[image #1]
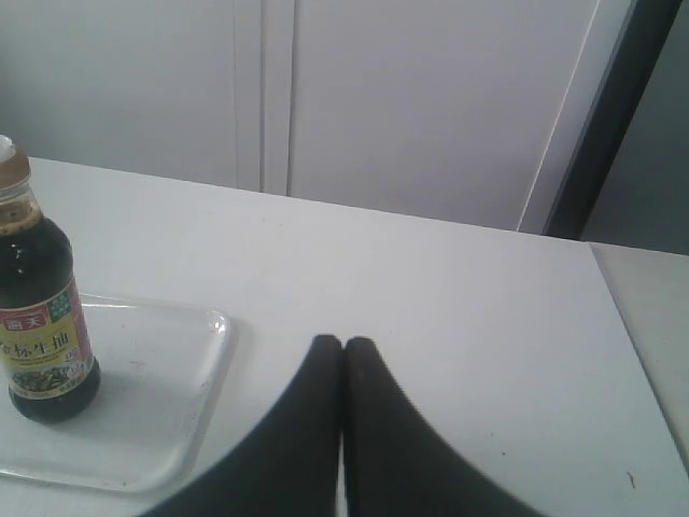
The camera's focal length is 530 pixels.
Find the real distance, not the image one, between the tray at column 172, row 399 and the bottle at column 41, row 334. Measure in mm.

131 mm

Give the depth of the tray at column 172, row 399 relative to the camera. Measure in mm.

468 mm

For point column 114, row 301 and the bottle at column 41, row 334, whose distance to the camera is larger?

Point column 114, row 301

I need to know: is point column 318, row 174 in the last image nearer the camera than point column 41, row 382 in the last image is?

No

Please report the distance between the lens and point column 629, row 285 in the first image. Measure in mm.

653 mm

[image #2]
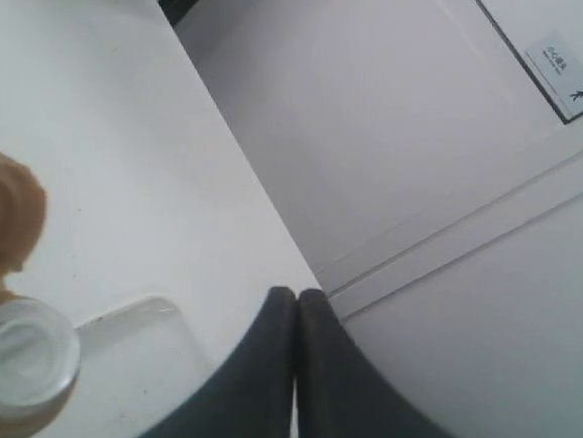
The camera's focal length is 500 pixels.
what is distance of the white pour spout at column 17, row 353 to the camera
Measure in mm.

132 mm

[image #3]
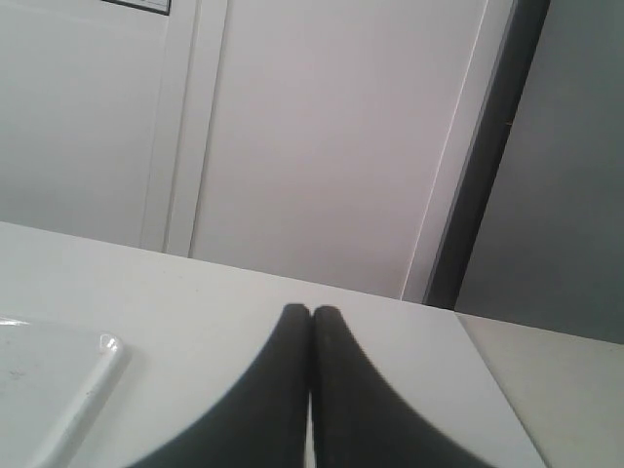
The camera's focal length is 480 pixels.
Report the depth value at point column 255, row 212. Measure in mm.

1066 mm

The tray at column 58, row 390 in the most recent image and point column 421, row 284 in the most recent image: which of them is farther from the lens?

Point column 421, row 284 in the most recent image

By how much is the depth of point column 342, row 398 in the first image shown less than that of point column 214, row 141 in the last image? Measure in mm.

948 mm

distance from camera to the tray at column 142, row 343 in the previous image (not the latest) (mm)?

443 mm

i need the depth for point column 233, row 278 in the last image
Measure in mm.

715 mm

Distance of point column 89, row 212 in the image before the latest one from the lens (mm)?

474 mm

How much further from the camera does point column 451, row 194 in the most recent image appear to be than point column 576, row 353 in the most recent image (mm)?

325 mm

